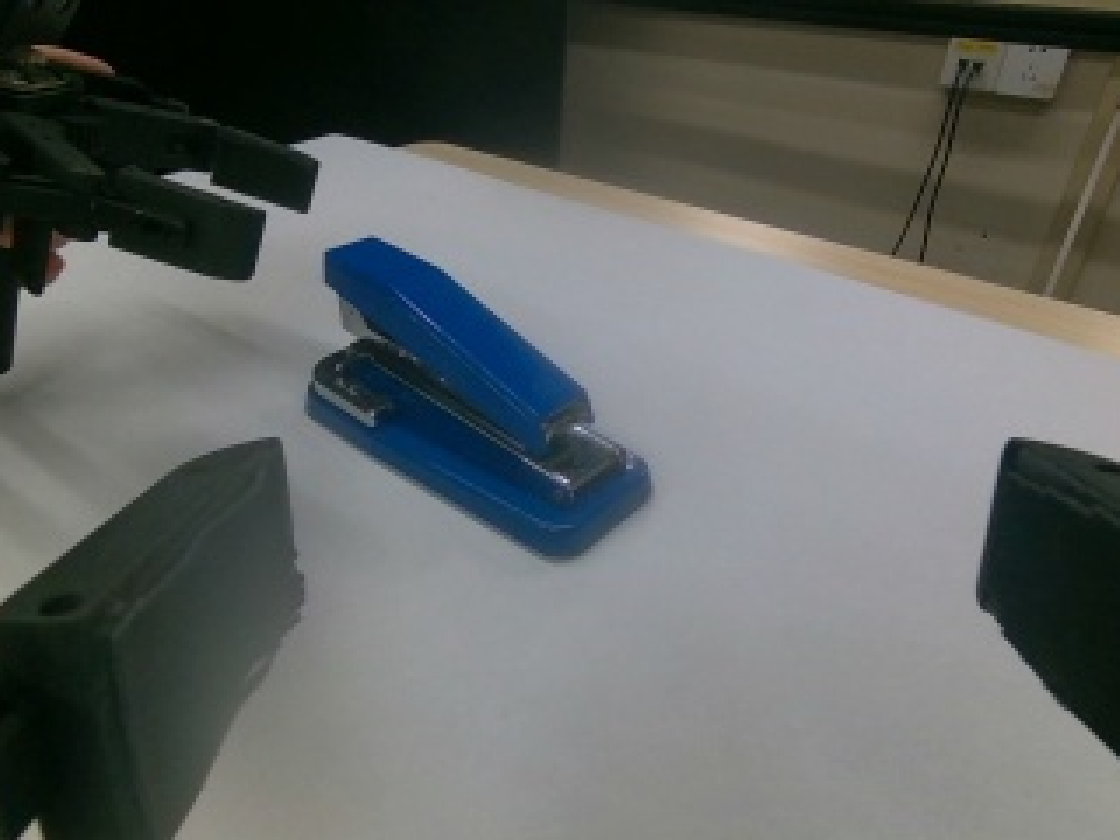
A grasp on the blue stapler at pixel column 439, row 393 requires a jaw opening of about 0.057 m.
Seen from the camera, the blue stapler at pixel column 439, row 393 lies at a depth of 0.255 m.
